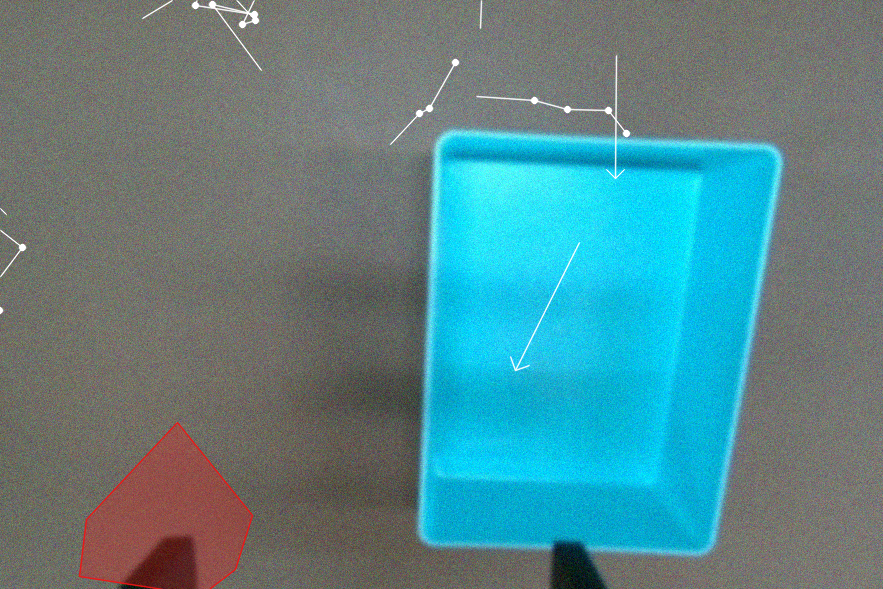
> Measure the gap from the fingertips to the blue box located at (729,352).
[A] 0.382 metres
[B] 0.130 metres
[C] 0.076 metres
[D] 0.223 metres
A
